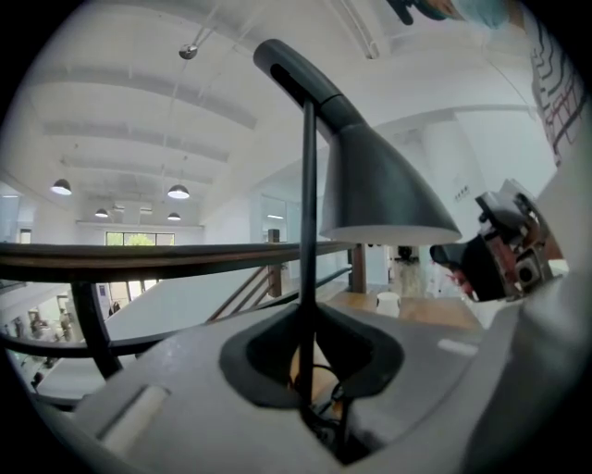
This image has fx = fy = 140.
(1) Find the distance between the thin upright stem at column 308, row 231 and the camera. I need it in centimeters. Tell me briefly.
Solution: The depth is 10cm.
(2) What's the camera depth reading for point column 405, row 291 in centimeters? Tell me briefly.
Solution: 256cm or so.
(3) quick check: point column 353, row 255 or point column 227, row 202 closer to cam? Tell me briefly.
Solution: Pretty sure it's point column 353, row 255.
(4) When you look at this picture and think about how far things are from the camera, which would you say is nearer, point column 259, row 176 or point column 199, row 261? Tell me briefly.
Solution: Going with point column 199, row 261.
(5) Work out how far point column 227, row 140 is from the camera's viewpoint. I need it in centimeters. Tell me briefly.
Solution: Around 305cm.
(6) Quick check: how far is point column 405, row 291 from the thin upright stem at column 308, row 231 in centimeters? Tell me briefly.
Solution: I'd say 358cm.
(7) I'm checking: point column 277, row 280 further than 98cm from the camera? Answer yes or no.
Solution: yes
